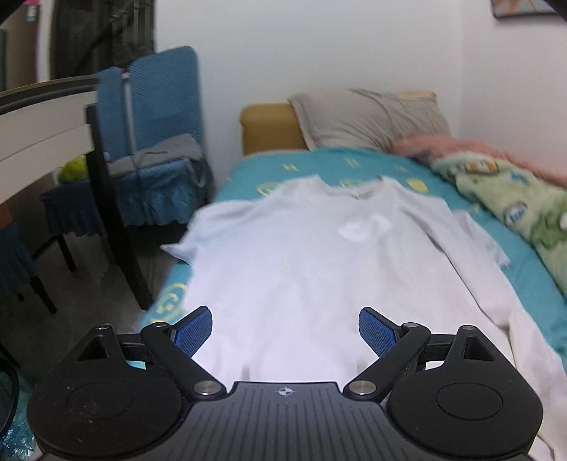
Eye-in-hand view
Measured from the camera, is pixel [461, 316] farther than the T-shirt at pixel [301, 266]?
no

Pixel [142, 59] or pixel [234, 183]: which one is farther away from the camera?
pixel [142, 59]

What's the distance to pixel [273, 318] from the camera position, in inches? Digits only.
10.5

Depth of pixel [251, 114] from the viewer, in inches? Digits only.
39.8

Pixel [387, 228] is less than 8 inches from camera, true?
no

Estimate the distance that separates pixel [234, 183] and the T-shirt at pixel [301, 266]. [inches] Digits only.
17.1

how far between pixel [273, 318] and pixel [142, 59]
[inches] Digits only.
52.2

